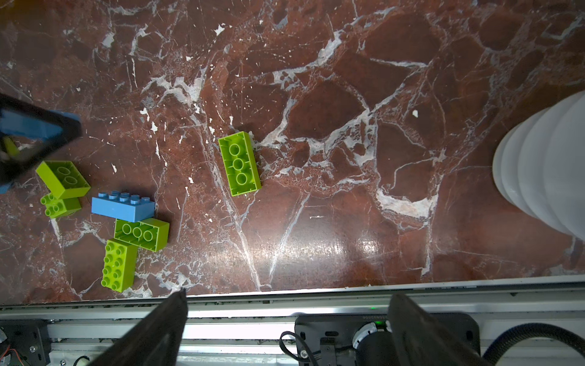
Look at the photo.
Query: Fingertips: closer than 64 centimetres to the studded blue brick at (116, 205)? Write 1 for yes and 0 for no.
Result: 1
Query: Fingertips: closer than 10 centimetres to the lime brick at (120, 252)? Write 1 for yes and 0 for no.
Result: 0
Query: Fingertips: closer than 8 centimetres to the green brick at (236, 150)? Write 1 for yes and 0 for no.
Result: 0
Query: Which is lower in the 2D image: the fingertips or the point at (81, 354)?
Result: the point at (81, 354)
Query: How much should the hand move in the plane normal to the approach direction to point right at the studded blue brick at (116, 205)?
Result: left by 20.5 centimetres, down by 4.9 centimetres
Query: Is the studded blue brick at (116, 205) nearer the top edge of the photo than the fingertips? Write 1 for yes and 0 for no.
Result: 1
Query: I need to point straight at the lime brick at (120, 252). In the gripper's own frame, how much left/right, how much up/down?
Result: left by 21.4 centimetres, down by 11.0 centimetres
